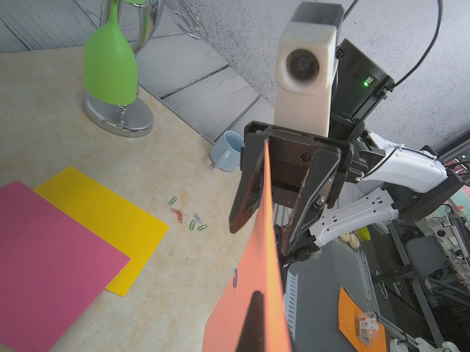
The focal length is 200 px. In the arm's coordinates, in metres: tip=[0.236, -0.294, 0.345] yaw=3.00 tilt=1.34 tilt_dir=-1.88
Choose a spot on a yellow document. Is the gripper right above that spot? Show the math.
Yellow document: pixel (129, 229)
Where the gripper would land: below the image
Error right in the image ~ -0.074 m
Error up in the image ~ 0.188 m
Image right, in the arm's axes = (cos(yaw), sin(yaw)) = (cos(3.00), sin(3.00)) = (-0.990, 0.141)
Image up, in the arm's axes = (-sin(yaw), cos(yaw)) = (-0.141, -0.990)
Move = error right * image right + error up * image up = -0.074 * (-0.990, 0.141) + 0.188 * (-0.141, -0.990) = (0.047, -0.197) m
Goal = tip + move = (0.236, -0.294) + (0.047, -0.197) = (0.283, -0.491) m
Length of the move = sqrt(0.047**2 + (-0.197)**2) = 0.203 m
Lined up (within 0.02 m)? 0.203 >= 0.02, so no
